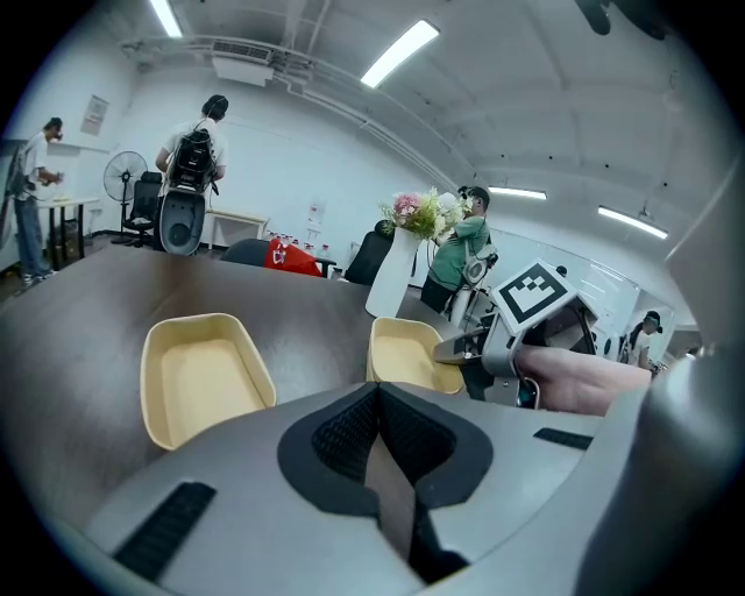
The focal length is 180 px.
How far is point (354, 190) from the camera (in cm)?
289.6
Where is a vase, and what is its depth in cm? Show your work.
Location: (394, 274)
Edges: (380, 269), (409, 279)
Apparent span = √((409 − 380)² + (279 − 269)²) = 31 px
True span ≈ 7.7 cm
Depth = focal length × true span / apparent span = 180 × 7.7 / 31 = 44.7 cm
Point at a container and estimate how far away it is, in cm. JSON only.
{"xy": [402, 346], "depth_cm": 30.1}
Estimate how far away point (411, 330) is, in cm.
31.4
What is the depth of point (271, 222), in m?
2.50
